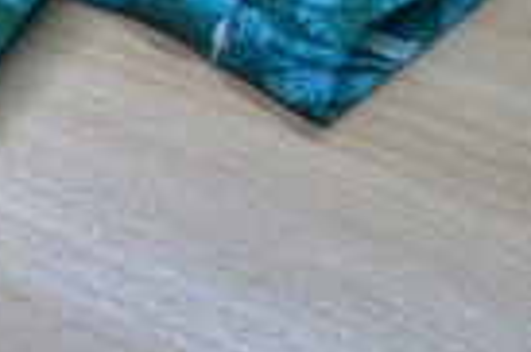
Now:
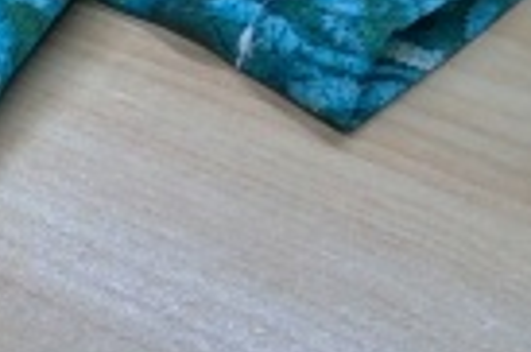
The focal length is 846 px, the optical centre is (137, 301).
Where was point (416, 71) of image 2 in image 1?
[392, 62]
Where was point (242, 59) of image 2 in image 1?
[217, 52]
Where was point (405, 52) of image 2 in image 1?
[380, 43]
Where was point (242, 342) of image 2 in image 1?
[220, 338]
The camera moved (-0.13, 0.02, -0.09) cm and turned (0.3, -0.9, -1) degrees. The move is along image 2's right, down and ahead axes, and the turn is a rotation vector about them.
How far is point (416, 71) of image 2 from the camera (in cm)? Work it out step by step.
Match in image 1: (392, 62)
Lens distortion: small
Corrected for the turn = (392, 62) rotated by (-0.3, 0.9, 1) degrees = (410, 70)
Shift in x = 410 - 416 = -6 px, too small to triangulate
Depth ~ 12.7 cm
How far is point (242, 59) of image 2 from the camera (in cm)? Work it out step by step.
Match in image 1: (217, 52)
Lens distortion: small
Corrected for the turn = (217, 52) rotated by (-0.3, 0.9, 1) degrees = (235, 58)
Shift in x = 235 - 242 = -7 px, too small to triangulate
Depth ~ 12.7 cm
